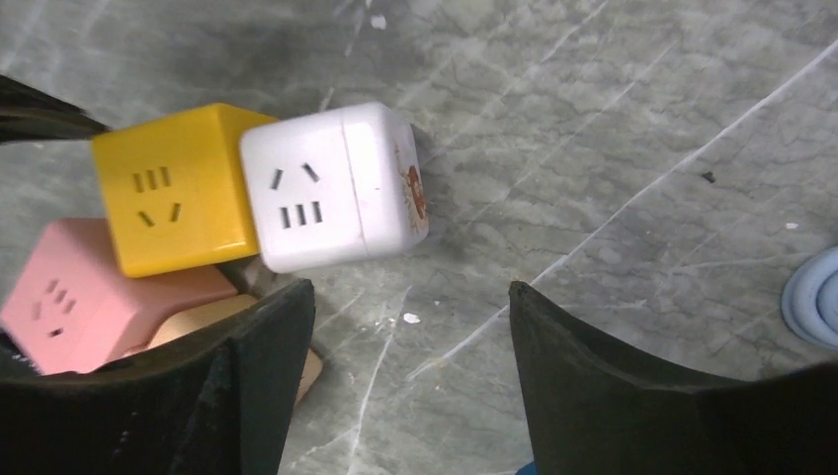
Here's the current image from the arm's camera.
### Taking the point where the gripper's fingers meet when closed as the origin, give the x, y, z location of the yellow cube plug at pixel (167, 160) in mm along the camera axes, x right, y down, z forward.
(-93, -47, 13)

